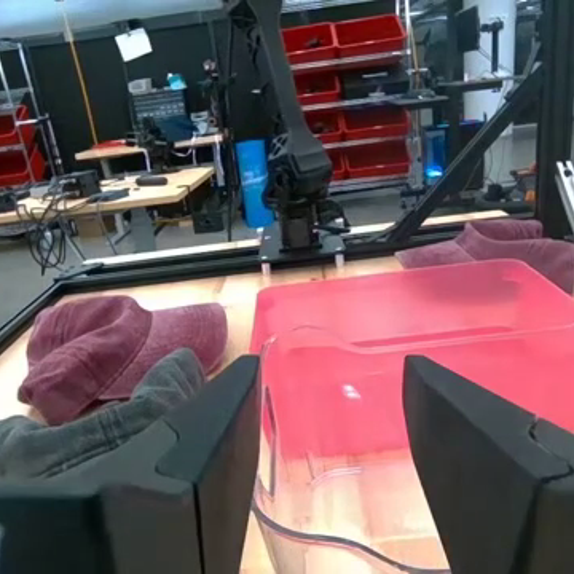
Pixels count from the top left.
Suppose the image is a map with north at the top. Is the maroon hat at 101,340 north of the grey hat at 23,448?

Yes.

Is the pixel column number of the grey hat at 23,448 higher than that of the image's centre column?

No.

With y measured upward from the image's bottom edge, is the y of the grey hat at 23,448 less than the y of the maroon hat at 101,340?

Yes.

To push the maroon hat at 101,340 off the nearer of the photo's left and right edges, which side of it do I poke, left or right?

Right.

